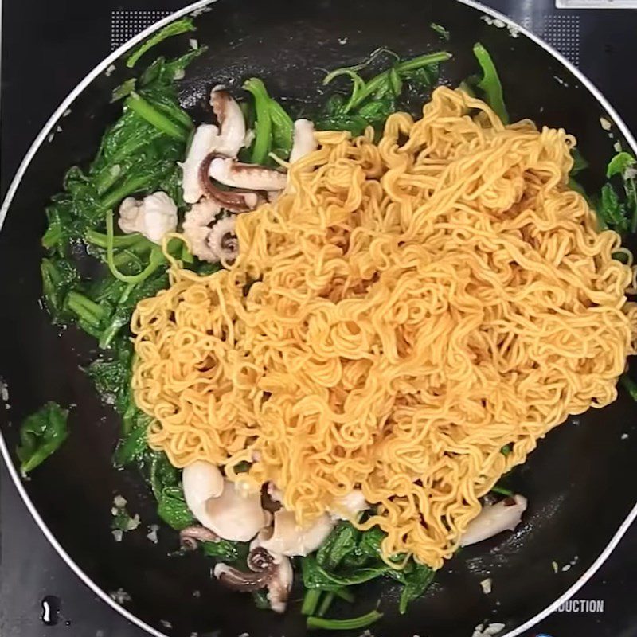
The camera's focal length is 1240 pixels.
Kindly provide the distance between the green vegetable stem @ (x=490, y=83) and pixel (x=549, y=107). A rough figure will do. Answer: 3 centimetres.
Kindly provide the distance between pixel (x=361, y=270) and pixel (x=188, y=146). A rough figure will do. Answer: 10 centimetres.
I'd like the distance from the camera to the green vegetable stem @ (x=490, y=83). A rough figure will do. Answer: 54 centimetres.
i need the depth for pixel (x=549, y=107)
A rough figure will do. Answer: 54 centimetres.
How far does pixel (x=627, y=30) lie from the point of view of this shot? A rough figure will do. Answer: 56 centimetres.
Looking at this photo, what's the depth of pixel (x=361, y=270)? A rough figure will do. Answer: 50 centimetres.
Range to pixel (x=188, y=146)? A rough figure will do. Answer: 54 centimetres.
